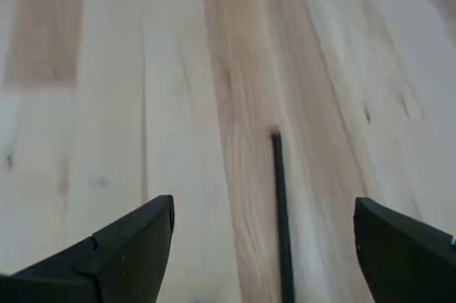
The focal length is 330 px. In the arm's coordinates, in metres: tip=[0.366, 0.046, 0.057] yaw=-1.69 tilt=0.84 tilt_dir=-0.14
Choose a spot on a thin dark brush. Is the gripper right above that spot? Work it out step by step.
Thin dark brush: at (283, 231)
Going straight down, the gripper lands at: (247, 252)
Offset right in the picture ≈ 0.020 m
Offset up in the picture ≈ 0.011 m
Picture right, in the arm's axes = (cos(yaw), sin(yaw)) = (cos(-1.69), sin(-1.69)) = (-0.119, -0.993)
Picture up, in the arm's axes = (-sin(yaw), cos(yaw)) = (0.993, -0.119)
Move = offset right · picture right + offset up · picture up = 0.020 · (-0.119, -0.993) + 0.011 · (0.993, -0.119) = (0.009, -0.021) m
Goal = tip + move = (0.366, 0.046) + (0.009, -0.021) = (0.375, 0.025) m
Length of the move = √(0.009² + (-0.021)²) = 0.023 m
Lined up (within 0.02 m)? 0.023 ≥ 0.02, so no
